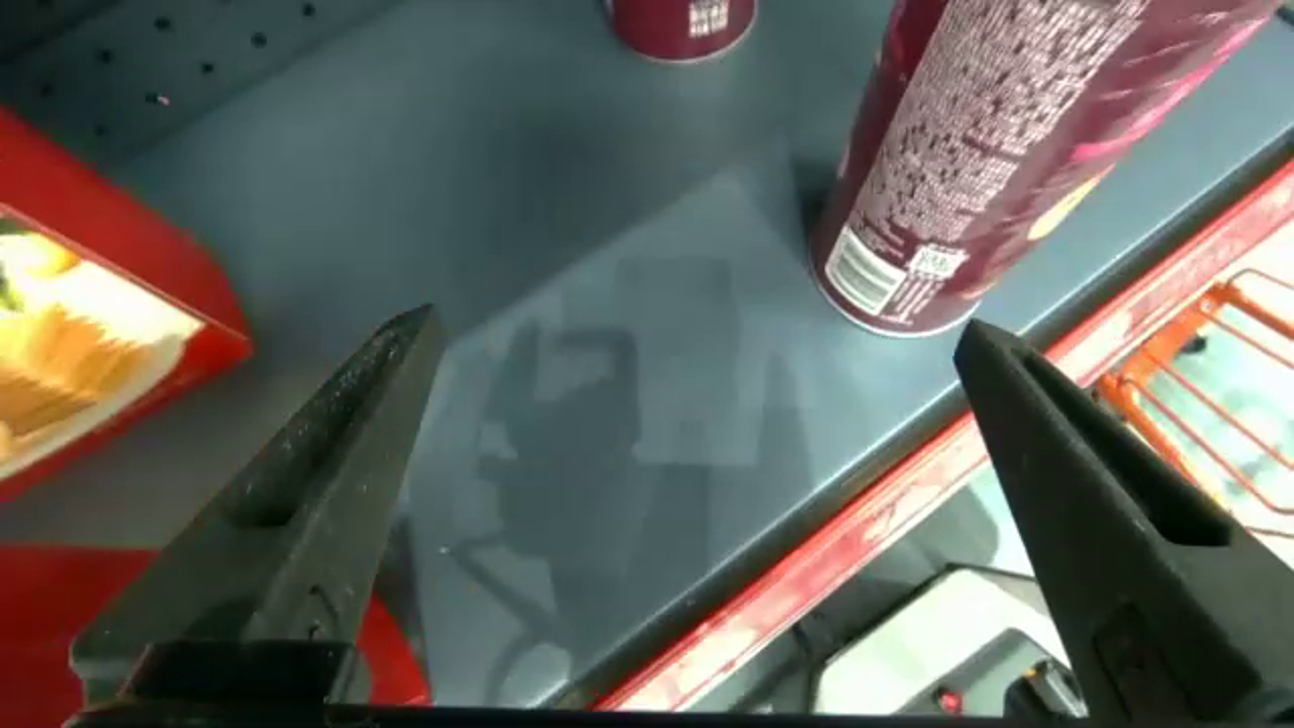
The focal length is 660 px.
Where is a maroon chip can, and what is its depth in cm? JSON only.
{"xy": [680, 31], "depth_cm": 27.2}
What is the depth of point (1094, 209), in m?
0.251
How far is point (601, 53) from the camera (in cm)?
29.2
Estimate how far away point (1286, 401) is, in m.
1.153
